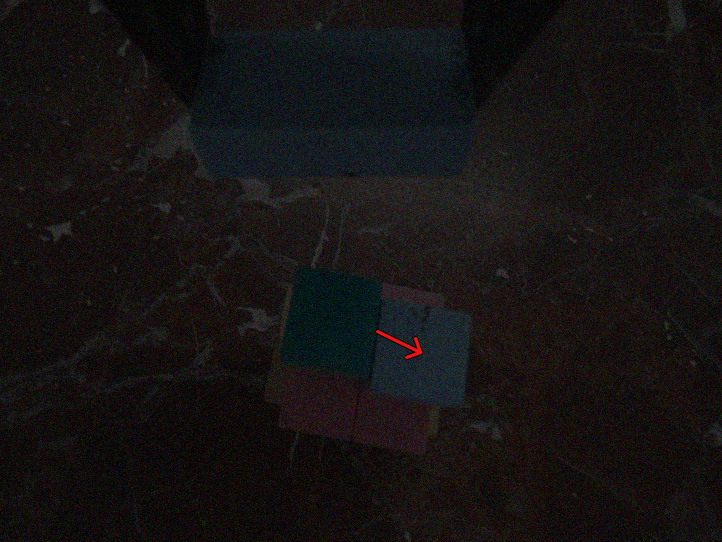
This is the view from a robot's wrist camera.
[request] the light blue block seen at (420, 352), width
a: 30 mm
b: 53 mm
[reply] a: 30 mm
